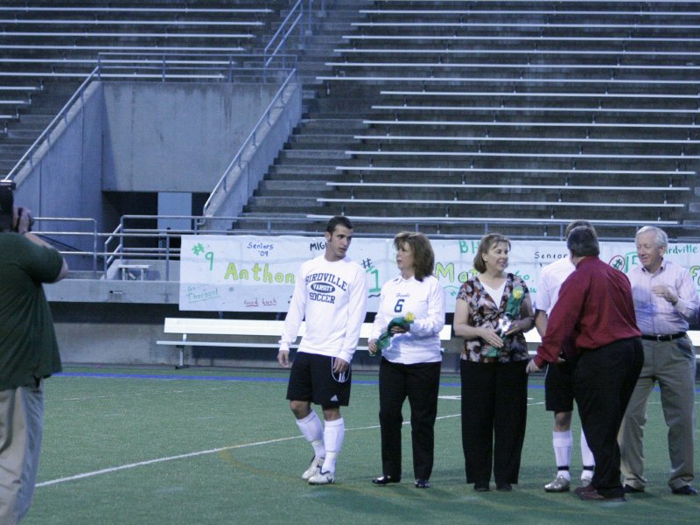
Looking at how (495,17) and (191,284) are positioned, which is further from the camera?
(495,17)

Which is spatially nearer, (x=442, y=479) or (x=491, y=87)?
(x=442, y=479)

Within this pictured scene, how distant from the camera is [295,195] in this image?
41.2m

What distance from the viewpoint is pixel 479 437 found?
13892 millimetres

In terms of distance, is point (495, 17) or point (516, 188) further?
point (495, 17)

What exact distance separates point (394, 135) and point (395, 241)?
1136 inches

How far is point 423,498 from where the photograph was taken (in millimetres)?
13389

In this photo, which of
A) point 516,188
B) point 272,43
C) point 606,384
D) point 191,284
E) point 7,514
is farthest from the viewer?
point 272,43

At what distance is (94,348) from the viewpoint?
34.4 metres

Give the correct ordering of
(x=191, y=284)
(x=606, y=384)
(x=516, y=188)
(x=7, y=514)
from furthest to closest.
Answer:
(x=516, y=188) > (x=191, y=284) > (x=606, y=384) > (x=7, y=514)

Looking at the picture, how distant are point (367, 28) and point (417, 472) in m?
35.3

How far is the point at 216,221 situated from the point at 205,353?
4292 millimetres

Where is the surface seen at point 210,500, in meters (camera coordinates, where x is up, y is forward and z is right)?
(-1.52, 12.93, -0.89)

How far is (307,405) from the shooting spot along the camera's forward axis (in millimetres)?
14312

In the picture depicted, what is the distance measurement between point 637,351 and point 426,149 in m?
29.9

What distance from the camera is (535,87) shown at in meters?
44.5

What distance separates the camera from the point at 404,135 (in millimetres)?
43405

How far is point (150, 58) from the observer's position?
157ft

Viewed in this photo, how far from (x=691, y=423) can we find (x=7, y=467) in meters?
5.89

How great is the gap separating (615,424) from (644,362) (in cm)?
119

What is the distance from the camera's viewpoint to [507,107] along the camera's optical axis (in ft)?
144

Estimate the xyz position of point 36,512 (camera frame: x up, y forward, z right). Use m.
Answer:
(-1.50, 12.21, -1.89)

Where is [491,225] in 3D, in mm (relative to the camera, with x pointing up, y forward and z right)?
(707, 38563, 2685)
